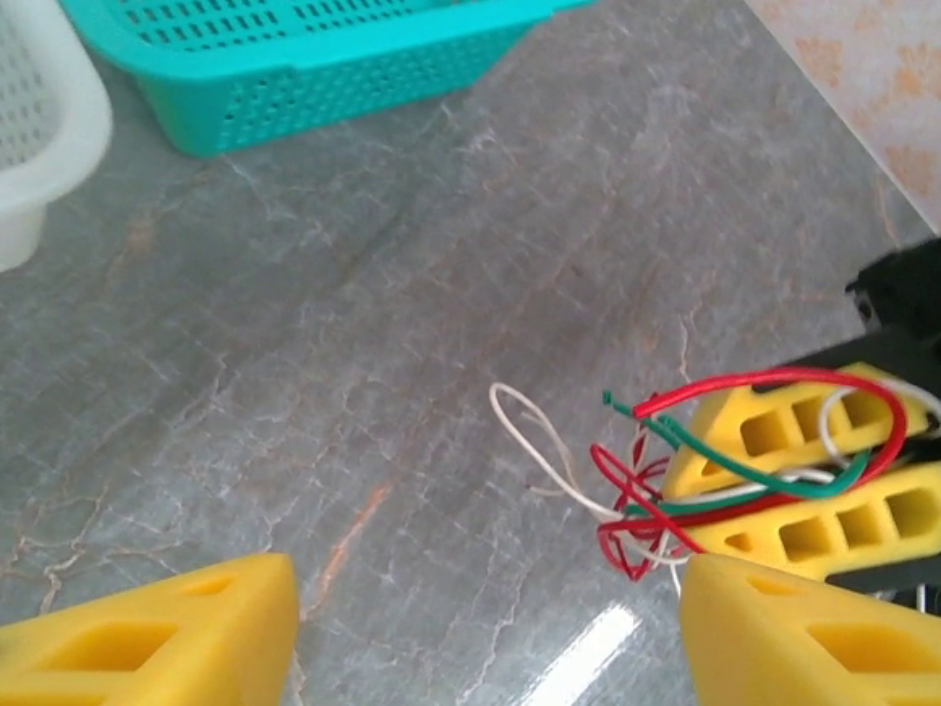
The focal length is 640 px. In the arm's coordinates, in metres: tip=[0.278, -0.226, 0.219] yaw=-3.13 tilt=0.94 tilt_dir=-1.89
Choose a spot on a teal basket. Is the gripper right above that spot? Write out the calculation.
Teal basket: pixel (248, 51)
Going straight down, the gripper lands at: (299, 612)
Gap right in the image ≈ -0.054 m
Gap up in the image ≈ 0.189 m
Image right, in the arm's axes = (cos(yaw), sin(yaw)) = (cos(-3.13), sin(-3.13)) = (-1.000, -0.012)
Image up, in the arm's axes = (-sin(yaw), cos(yaw)) = (0.012, -1.000)
Move = gap right · image right + gap up · image up = -0.054 · (-1.000, -0.012) + 0.189 · (0.012, -1.000) = (0.056, -0.188) m
Target = tip + move = (0.278, -0.226) + (0.056, -0.188) = (0.334, -0.414) m
Distance to move = √(0.056² + (-0.188)²) = 0.196 m
Lined up (within 0.02 m)? 0.196 ≥ 0.02, so no
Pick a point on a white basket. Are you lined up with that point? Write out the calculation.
White basket: pixel (39, 104)
Going straight down, the gripper lands at: (299, 612)
Gap right in the image ≈ -0.119 m
Gap up in the image ≈ 0.162 m
Image right, in the arm's axes = (cos(yaw), sin(yaw)) = (cos(-3.13), sin(-3.13)) = (-1.000, -0.012)
Image up, in the arm's axes = (-sin(yaw), cos(yaw)) = (0.012, -1.000)
Move = gap right · image right + gap up · image up = -0.119 · (-1.000, -0.012) + 0.162 · (0.012, -1.000) = (0.121, -0.161) m
Target = tip + move = (0.278, -0.226) + (0.121, -0.161) = (0.399, -0.387) m
Distance to move = √(0.121² + (-0.161)²) = 0.201 m
Lined up (within 0.02 m)? 0.201 ≥ 0.02, so no
